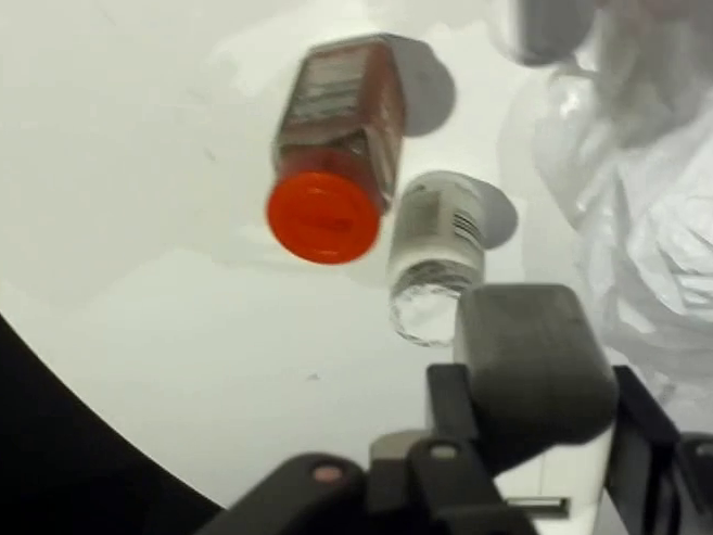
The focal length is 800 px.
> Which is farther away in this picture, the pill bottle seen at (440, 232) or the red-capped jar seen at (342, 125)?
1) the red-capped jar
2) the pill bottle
2)
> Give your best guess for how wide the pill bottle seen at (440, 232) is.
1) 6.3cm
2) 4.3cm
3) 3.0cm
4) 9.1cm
2)
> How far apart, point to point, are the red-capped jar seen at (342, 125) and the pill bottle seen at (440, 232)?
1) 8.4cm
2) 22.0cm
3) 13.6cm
1)
